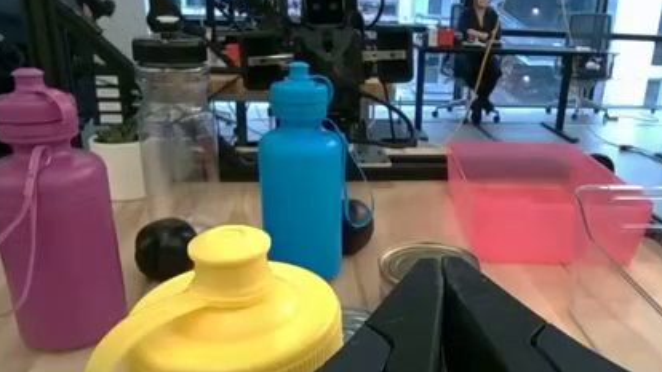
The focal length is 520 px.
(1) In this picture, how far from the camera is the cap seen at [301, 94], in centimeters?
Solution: Approx. 42.0 centimeters
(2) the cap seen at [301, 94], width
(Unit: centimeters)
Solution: Approx. 4.9 centimeters
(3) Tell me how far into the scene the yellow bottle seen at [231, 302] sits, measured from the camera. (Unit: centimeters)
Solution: Approx. 10.4 centimeters
